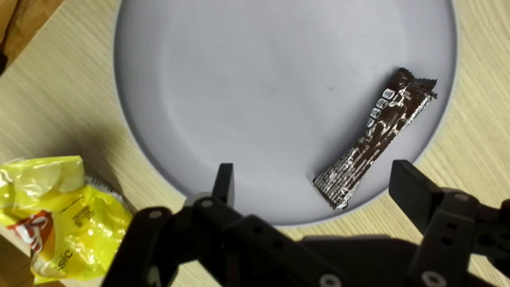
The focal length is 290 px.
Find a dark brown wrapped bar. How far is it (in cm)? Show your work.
Position in the image: (378, 135)
Endpoints: (323, 196), (420, 78)
Span in the image = sqrt((420 - 323)^2 + (196 - 78)^2) = 153 px
Real span: about 12.5 cm
Depth = focal length * real span / span in the image = 290 * 12.5 / 153 = 23.7 cm
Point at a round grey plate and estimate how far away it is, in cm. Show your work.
Position in the image: (247, 99)
Endpoints: (124, 113), (444, 113)
Span in the image = 444 - 124 = 320 px
Real span: about 26.8 cm
Depth = focal length * real span / span in the image = 290 * 26.8 / 320 = 24.3 cm
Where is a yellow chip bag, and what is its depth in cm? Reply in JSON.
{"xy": [79, 215], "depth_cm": 26.2}
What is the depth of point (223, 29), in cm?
23.5
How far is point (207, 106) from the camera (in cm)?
25.4
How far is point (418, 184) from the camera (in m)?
0.13
